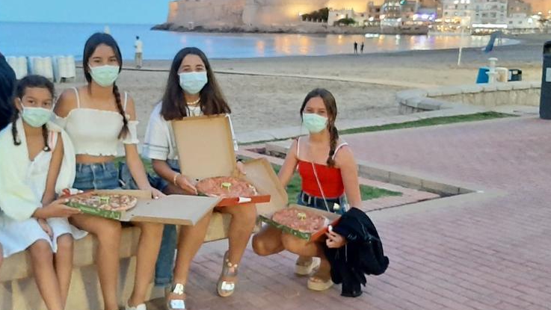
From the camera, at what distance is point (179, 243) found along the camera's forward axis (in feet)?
13.7

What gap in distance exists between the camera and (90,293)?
411cm

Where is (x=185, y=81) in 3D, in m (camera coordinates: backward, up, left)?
(-4.41, 0.46, 0.57)

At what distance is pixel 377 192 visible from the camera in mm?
7502

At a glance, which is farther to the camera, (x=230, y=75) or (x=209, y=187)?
(x=230, y=75)

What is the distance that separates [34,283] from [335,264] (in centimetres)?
185

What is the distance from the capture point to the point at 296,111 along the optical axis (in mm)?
15725

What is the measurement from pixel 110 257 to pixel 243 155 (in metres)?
5.30

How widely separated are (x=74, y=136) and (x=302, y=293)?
1782 millimetres

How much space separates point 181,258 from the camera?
13.7 feet

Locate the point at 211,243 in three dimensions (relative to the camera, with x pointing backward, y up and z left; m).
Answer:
(-5.51, -0.69, 0.50)

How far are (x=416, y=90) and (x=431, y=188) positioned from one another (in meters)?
9.82

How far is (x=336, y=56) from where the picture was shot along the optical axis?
4289 cm

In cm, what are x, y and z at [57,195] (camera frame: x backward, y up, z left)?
(-379, -22, 119)

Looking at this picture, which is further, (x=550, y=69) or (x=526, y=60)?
(x=526, y=60)

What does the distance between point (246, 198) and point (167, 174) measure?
58 centimetres

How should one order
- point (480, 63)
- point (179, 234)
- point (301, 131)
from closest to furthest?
point (179, 234) < point (301, 131) < point (480, 63)

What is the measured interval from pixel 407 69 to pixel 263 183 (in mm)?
26808

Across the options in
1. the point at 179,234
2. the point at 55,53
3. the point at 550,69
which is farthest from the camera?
the point at 55,53

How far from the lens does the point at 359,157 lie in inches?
359

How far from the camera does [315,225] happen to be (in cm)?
439

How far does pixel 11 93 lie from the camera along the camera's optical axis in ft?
13.9

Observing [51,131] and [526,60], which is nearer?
[51,131]
